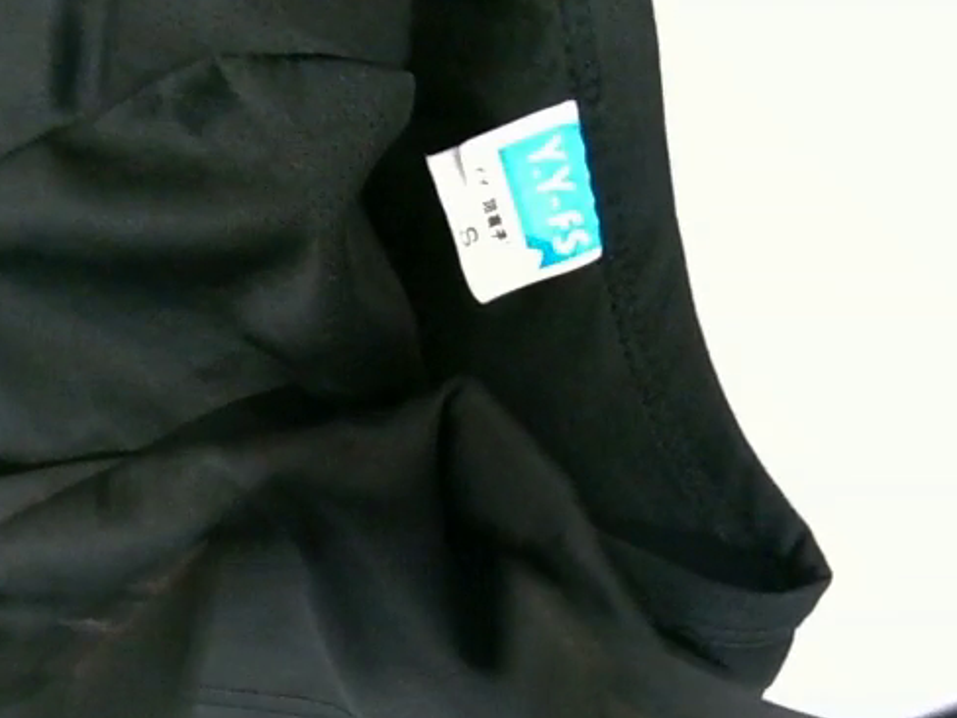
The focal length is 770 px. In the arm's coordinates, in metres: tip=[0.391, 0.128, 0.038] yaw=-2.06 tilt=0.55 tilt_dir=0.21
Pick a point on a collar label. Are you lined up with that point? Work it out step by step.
Collar label: pixel (518, 201)
Spot straight below the gripper: (352, 562)
Gap right in the picture ≈ 0.023 m
Gap up in the picture ≈ 0.065 m
Picture right, in the arm's axes = (cos(yaw), sin(yaw)) = (cos(-2.06), sin(-2.06)) = (-0.470, -0.883)
Picture up, in the arm's axes = (-sin(yaw), cos(yaw)) = (0.883, -0.470)
Move = gap right × picture right + gap up × picture up = 0.023 × (-0.470, -0.883) + 0.065 × (0.883, -0.470) = (0.047, -0.051) m
Target = tip + move = (0.391, 0.128) + (0.047, -0.051) = (0.438, 0.077) m
Length of the move = √(0.047² + (-0.051)²) = 0.069 m
Lined up (within 0.02 m)? 0.069 ≥ 0.02, so no
